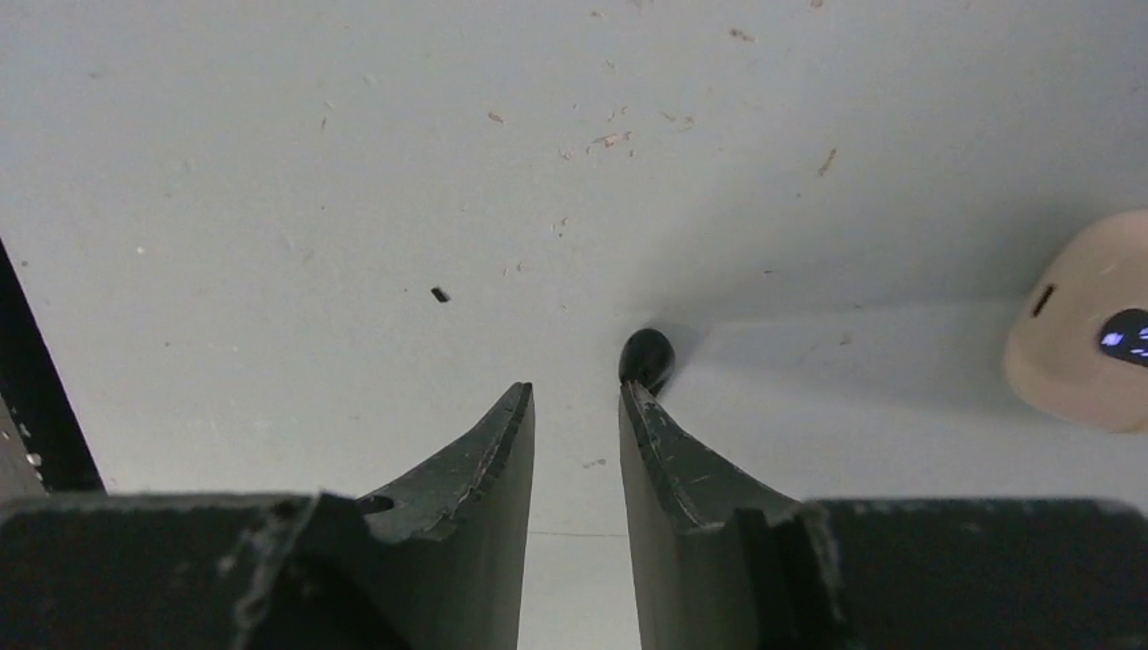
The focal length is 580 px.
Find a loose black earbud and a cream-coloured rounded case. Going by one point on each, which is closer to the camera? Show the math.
Loose black earbud: at (647, 359), depth ≈ 16.6 cm
Cream-coloured rounded case: at (1083, 325), depth ≈ 13.3 cm
Compare the depths: 13.3 < 16.6
Answer: cream-coloured rounded case
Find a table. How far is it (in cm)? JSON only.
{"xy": [271, 163], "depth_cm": 15.9}
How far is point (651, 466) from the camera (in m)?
0.090
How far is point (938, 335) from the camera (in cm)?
15.8
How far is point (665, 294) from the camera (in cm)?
16.2
